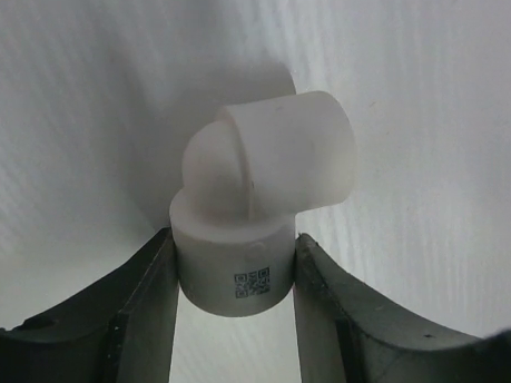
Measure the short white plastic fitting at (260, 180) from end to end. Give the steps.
Physical span ≈ 7.2 cm
Edges: (188, 298), (316, 91)
Span in pixels = sqrt((316 - 188)^2 + (298 - 91)^2) = 243 px
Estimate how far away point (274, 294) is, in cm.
13.2
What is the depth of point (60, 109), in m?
0.117
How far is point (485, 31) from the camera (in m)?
0.143
